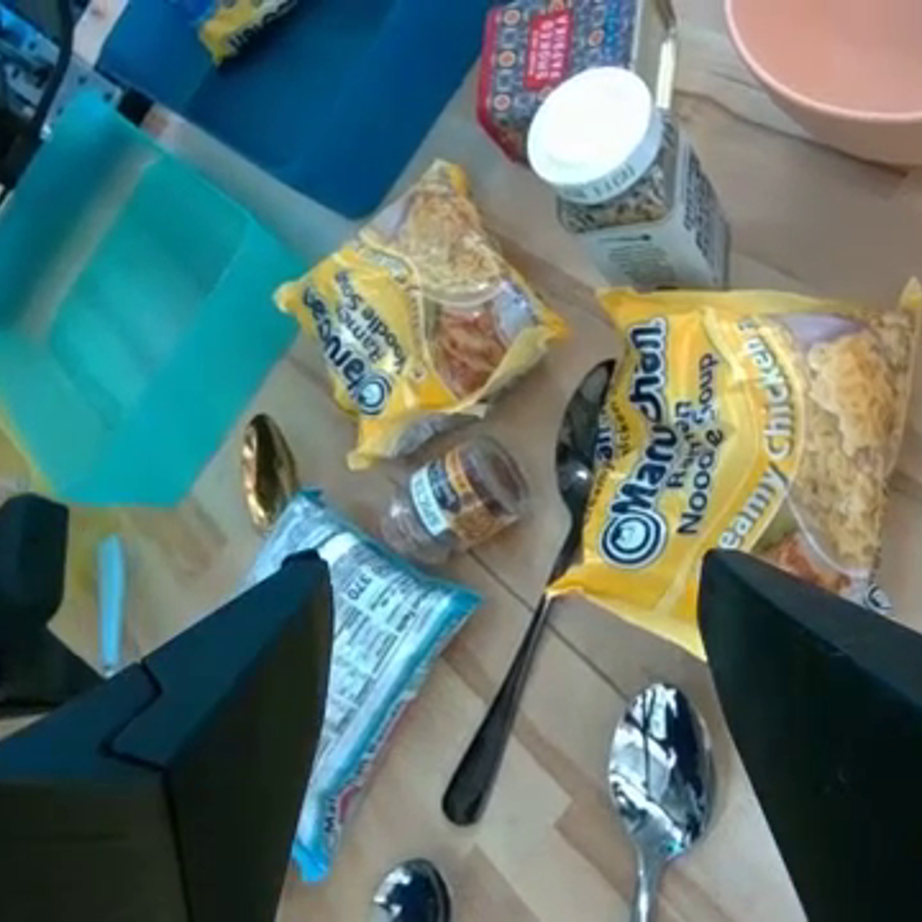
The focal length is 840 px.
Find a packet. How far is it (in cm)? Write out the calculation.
Location: (759, 393)
Edges: (599, 441), (886, 478)
Apparent size = sqrt((886 - 599)**2 + (478 - 441)**2) = 289 px
Physical size ~ 9.8 cm
Distance from the camera = focal length * physical size / apparent size = 840 * 9.8 / 289 = 28.5 cm
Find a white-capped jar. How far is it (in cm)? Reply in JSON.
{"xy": [610, 152], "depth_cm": 27.0}
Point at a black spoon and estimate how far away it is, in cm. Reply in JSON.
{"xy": [469, 790], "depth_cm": 35.0}
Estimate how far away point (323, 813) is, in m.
0.356
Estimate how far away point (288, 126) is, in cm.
53.9
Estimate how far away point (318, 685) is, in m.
0.096
